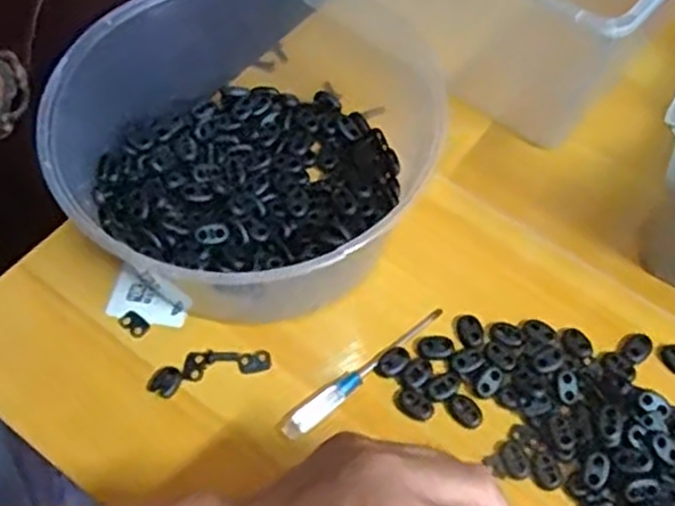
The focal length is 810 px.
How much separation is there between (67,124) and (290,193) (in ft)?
0.470

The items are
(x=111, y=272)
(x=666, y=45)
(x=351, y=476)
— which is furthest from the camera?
(x=666, y=45)

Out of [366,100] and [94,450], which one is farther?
[366,100]

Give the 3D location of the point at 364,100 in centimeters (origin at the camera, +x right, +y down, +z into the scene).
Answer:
(2.0, -11.3, 59.9)

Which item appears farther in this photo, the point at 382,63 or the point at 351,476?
the point at 382,63

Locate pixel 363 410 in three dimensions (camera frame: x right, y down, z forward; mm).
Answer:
(15, 91, 473)

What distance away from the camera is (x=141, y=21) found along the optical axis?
0.518 meters

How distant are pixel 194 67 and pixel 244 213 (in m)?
0.116

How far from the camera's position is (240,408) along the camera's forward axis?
0.480 meters

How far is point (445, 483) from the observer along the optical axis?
1.151 feet

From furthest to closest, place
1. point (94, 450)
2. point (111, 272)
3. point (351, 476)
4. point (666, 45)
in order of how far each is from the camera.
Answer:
point (666, 45) > point (111, 272) > point (94, 450) > point (351, 476)

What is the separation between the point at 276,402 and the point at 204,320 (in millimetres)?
71

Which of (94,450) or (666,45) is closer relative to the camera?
(94,450)

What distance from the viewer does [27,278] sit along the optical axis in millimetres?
526

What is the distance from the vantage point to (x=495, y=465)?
18.08 inches

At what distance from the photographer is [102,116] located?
0.519 metres

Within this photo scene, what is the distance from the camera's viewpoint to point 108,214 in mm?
493

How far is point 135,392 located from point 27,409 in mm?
62

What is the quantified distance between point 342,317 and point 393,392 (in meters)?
0.056

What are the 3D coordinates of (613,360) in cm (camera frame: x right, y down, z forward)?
(16.8, 6.5, 48.9)

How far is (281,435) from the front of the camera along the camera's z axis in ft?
1.532

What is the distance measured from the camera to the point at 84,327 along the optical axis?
0.508 m

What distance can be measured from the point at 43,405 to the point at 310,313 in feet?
0.535
